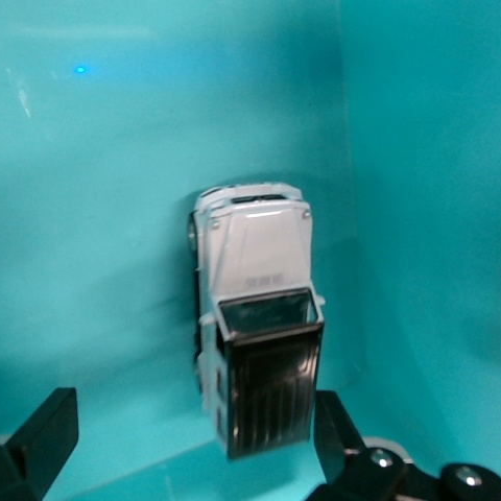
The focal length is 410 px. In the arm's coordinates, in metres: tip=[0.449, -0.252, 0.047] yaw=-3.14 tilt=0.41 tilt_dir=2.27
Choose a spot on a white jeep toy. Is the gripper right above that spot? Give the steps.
White jeep toy: pixel (260, 323)
Going straight down, the gripper lands at: (177, 326)
Error right in the picture ≈ 0.026 m
Error up in the picture ≈ 0.029 m
Picture right, in the arm's axes = (cos(yaw), sin(yaw)) = (cos(-3.14), sin(-3.14)) = (-1.000, -0.002)
Picture up, in the arm's axes = (-sin(yaw), cos(yaw)) = (0.002, -1.000)
Move = error right × picture right + error up × picture up = 0.026 × (-1.000, -0.002) + 0.029 × (0.002, -1.000) = (-0.026, -0.029) m
New position = tip + move = (0.449, -0.252) + (-0.026, -0.029) = (0.423, -0.281) m
Distance to move = √((-0.026)² + (-0.029)²) = 0.039 m
Lined up (within 0.02 m)? 0.039 ≥ 0.02, so no
